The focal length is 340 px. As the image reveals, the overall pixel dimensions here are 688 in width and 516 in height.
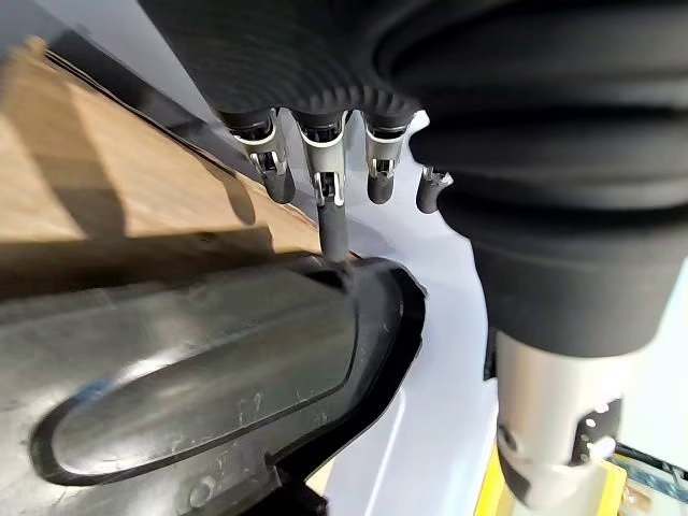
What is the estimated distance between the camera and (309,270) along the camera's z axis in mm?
204

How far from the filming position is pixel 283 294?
190 mm

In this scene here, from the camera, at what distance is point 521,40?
0.148ft

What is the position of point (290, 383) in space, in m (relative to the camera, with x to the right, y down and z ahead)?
(-0.037, 0.064, 0.205)

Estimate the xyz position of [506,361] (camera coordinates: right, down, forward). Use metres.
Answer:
(0.037, 0.020, 0.080)

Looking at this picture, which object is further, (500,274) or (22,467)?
(22,467)

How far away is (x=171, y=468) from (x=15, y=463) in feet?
0.20

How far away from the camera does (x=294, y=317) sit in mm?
199

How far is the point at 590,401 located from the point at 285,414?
0.17 m

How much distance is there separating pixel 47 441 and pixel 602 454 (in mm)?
176

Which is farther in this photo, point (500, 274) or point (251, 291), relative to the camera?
point (251, 291)

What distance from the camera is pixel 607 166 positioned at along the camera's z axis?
0.05 meters

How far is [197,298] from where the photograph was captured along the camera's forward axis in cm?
15.1

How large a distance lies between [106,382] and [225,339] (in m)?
0.05

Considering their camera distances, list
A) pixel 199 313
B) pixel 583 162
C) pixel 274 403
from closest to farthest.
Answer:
pixel 583 162, pixel 199 313, pixel 274 403

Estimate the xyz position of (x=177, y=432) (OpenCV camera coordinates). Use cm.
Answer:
(-8.1, 7.3, 15.8)

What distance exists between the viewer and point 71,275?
12.3 centimetres

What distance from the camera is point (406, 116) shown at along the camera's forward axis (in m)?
0.12

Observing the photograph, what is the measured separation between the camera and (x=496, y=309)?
0.252 ft

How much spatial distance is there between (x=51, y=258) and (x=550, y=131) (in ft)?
0.50

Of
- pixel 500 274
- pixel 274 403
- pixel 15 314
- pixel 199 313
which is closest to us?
pixel 500 274

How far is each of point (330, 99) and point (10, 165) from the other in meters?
0.11

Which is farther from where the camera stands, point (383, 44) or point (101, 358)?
point (101, 358)
